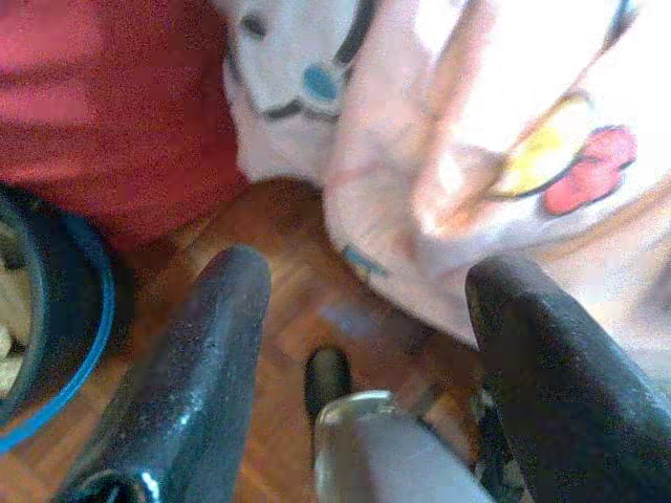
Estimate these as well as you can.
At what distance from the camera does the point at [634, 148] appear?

Approx. 22.9cm

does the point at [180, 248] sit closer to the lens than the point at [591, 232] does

Nope

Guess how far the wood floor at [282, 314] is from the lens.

Approx. 66.1cm

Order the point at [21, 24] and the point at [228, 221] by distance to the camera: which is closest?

The point at [21, 24]

